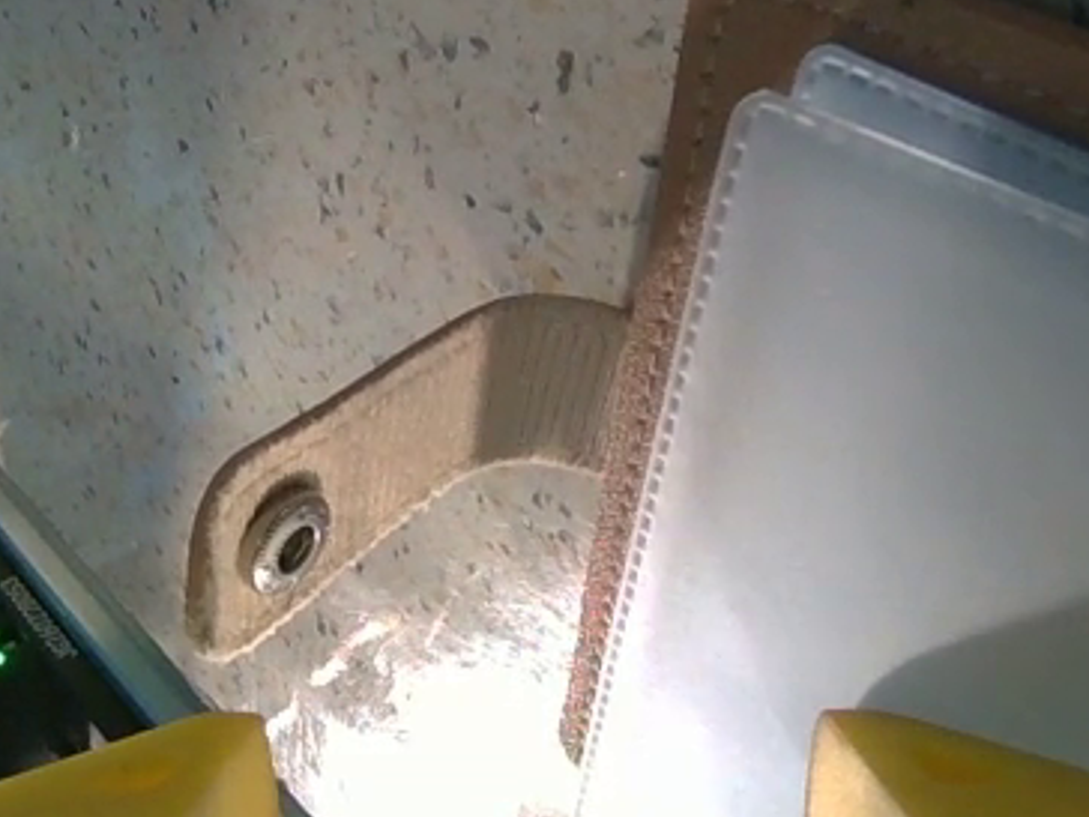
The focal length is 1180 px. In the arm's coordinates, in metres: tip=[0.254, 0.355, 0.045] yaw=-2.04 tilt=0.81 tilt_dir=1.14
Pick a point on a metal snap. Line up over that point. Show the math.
Metal snap: at (282, 543)
Going straight down, the gripper lands at: (736, 620)
Error right in the picture ≈ -0.026 m
Error up in the picture ≈ 0.011 m
Picture right, in the arm's axes = (cos(yaw), sin(yaw)) = (cos(-2.04), sin(-2.04)) = (-0.452, -0.892)
Picture up, in the arm's axes = (-sin(yaw), cos(yaw)) = (0.892, -0.452)
Move = error right × picture right + error up × picture up = -0.026 × (-0.452, -0.892) + 0.011 × (0.892, -0.452) = (0.022, 0.018) m
Goal = tip + move = (0.254, 0.355) + (0.022, 0.018) = (0.276, 0.373) m
Distance to move = √(0.022² + 0.018²) = 0.028 m
Lined up before moving (within 0.02 m)? 0.028 ≥ 0.02, so no
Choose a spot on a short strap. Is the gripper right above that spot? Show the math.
Short strap: at (462, 417)
Going straight down, the gripper lands at: (736, 620)
Error right in the picture ≈ -0.029 m
Error up in the picture ≈ 0.012 m
Picture right, in the arm's axes = (cos(yaw), sin(yaw)) = (cos(-2.04), sin(-2.04)) = (-0.452, -0.892)
Picture up, in the arm's axes = (-sin(yaw), cos(yaw)) = (0.892, -0.452)
Move = error right × picture right + error up × picture up = -0.029 × (-0.452, -0.892) + 0.012 × (0.892, -0.452) = (0.024, 0.020) m
Goal = tip + move = (0.254, 0.355) + (0.024, 0.020) = (0.278, 0.375) m
Distance to move = √(0.024² + 0.020²) = 0.031 m
Lined up (within 0.02 m)? 0.031 ≥ 0.02, so no
